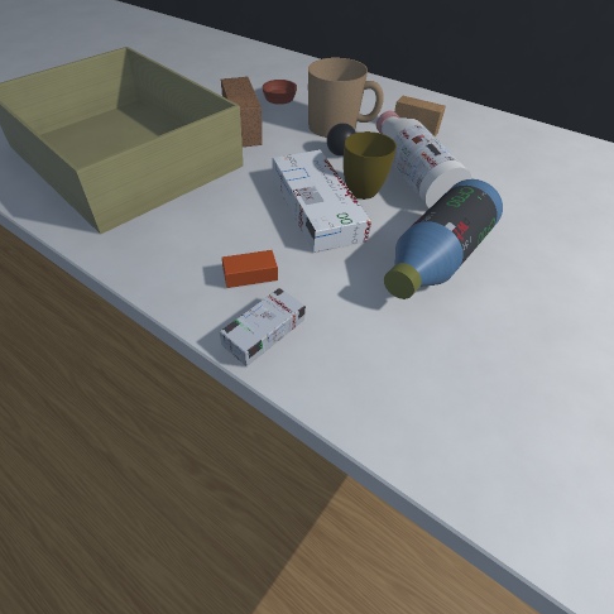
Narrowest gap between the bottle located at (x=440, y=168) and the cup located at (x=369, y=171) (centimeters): 1.9
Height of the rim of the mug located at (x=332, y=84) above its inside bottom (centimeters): 6.8
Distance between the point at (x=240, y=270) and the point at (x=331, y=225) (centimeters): 10.7
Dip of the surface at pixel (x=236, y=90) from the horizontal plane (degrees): 0
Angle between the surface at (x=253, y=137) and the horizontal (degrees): 90
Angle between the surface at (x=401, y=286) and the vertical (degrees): 0
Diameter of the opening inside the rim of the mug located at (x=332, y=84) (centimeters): 7.6
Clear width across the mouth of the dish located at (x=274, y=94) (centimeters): 4.9
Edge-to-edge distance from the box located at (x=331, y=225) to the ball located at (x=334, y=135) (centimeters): 3.1
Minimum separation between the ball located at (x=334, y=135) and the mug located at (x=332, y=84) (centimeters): 2.1
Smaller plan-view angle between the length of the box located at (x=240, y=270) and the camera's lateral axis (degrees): 15
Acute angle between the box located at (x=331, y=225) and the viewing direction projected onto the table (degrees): 23
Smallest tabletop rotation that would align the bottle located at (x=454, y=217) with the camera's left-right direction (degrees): 52
